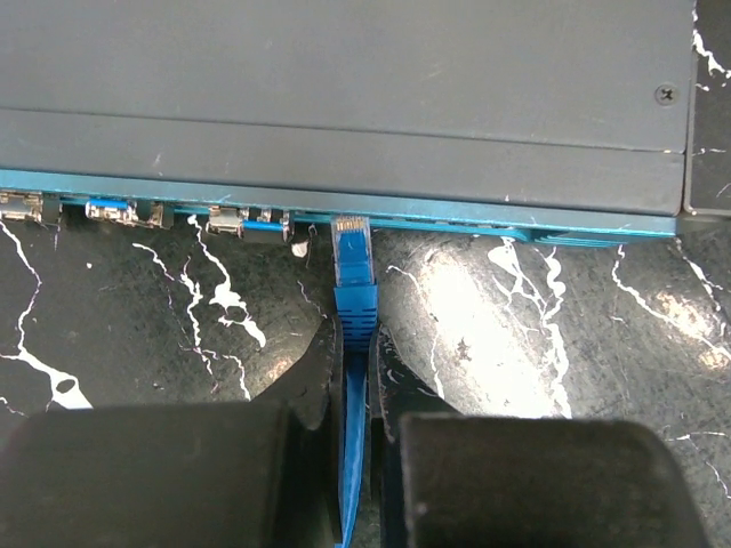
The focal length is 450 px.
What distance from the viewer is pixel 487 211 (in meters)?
0.111

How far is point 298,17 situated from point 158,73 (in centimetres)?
3.9

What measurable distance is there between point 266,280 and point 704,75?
16.8cm

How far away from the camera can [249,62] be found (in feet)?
0.375

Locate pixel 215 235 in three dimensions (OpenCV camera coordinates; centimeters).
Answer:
(-5.4, -1.5, 15.7)

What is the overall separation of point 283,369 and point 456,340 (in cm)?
6.0

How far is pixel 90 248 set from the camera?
0.518 feet

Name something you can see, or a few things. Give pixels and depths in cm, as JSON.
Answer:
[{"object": "blue plug", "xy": [355, 275], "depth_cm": 13.0}]

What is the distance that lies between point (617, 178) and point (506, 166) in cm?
2.8

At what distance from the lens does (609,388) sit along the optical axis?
151mm

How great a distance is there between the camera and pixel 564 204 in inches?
4.35

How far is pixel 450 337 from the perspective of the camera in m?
0.153

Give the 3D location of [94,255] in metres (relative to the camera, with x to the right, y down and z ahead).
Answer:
(-0.098, -0.008, 0.158)

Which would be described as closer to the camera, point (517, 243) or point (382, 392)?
point (382, 392)

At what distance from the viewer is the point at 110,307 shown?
0.516 ft

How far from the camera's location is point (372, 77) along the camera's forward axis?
11.3cm

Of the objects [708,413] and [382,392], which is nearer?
[382,392]

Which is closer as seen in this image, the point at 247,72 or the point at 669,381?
the point at 247,72
